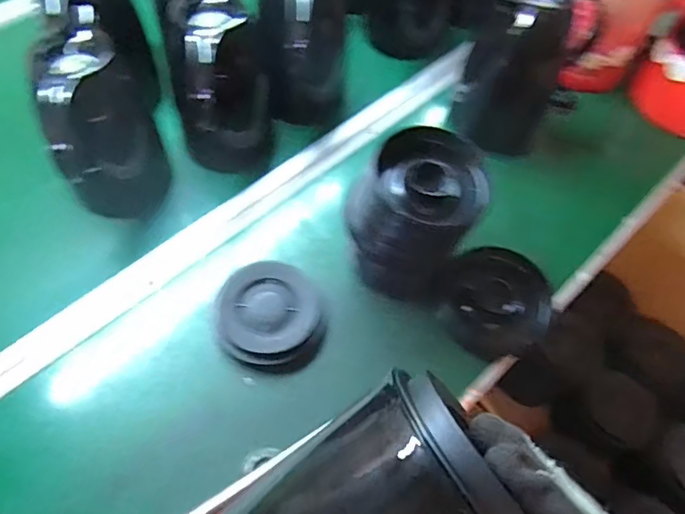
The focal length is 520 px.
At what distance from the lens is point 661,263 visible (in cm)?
91.8

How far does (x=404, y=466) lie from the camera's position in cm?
23.6

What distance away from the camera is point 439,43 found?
2.712ft

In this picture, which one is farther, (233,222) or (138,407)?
(233,222)

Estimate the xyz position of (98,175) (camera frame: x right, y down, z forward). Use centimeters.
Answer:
(-28.1, -9.4, 58.5)

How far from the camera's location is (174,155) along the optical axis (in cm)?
68.5

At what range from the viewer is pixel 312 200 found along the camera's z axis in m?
0.669

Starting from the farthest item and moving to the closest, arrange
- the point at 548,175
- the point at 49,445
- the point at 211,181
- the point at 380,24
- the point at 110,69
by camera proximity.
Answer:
the point at 380,24
the point at 211,181
the point at 548,175
the point at 110,69
the point at 49,445

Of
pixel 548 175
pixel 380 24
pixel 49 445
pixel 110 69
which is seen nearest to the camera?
pixel 49 445

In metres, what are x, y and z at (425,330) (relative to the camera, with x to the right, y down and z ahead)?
(0.097, 0.087, 0.610)

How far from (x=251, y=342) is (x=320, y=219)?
0.191 meters

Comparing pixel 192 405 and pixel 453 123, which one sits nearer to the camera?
pixel 192 405

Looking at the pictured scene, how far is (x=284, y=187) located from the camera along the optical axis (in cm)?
67.4

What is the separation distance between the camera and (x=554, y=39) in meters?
0.623

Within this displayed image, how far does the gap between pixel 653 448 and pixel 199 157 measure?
2.665ft

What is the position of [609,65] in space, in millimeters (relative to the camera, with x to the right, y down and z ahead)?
(402, -288, 793)

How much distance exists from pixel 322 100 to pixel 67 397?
507 millimetres

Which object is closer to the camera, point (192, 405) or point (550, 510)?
point (550, 510)

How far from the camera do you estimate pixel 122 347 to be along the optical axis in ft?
1.897

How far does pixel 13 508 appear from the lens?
18.83 inches

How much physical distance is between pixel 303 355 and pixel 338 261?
13.4 centimetres

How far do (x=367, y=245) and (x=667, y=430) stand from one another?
615 mm

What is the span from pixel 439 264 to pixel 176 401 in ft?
1.067
